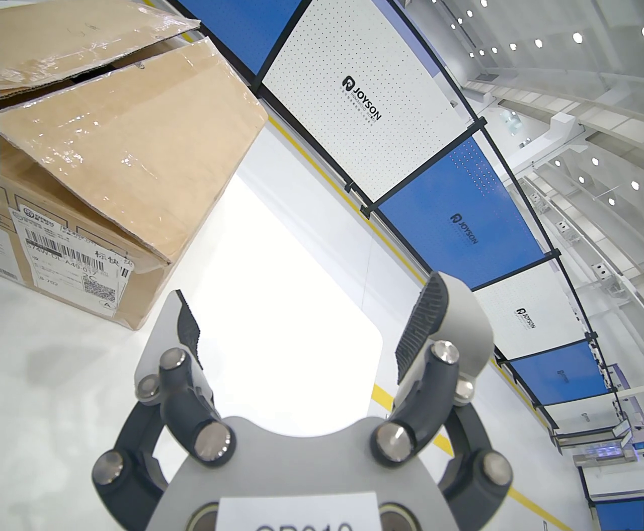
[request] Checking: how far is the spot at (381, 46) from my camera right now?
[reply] 165cm.
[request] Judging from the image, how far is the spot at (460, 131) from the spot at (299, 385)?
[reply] 226cm.
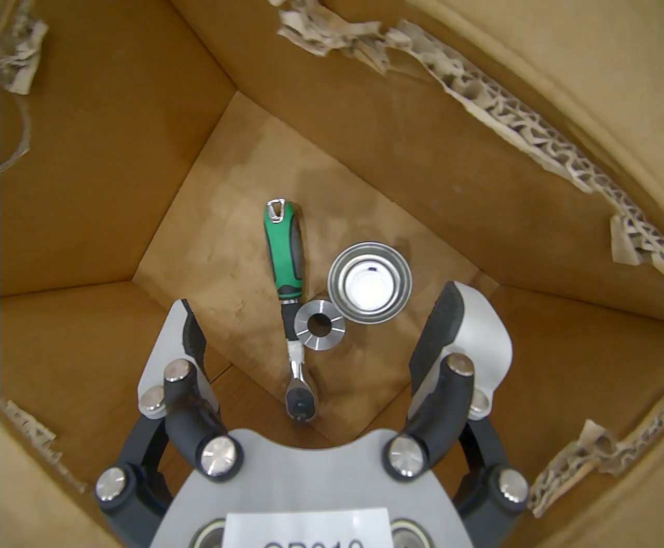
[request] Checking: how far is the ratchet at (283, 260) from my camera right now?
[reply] 22cm.
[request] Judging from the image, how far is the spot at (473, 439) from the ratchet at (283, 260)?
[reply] 18cm.
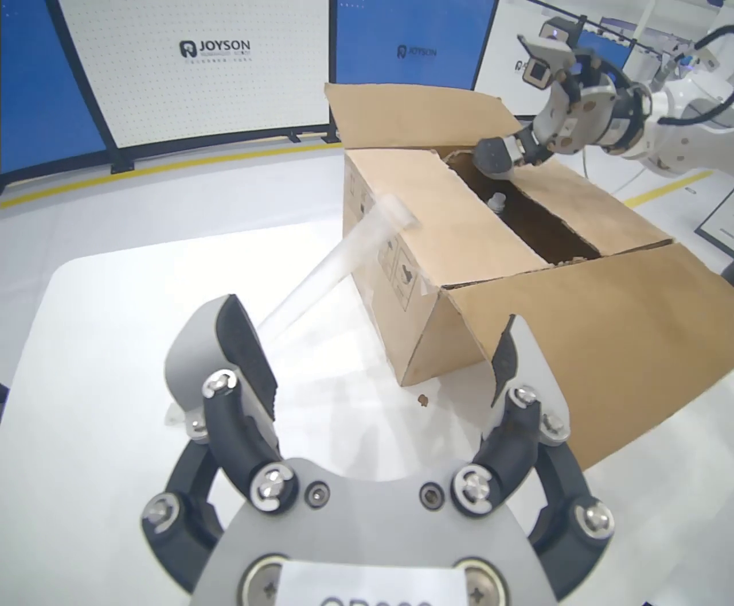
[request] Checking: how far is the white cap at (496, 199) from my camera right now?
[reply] 37cm.
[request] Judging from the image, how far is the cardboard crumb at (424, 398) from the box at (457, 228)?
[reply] 18cm.
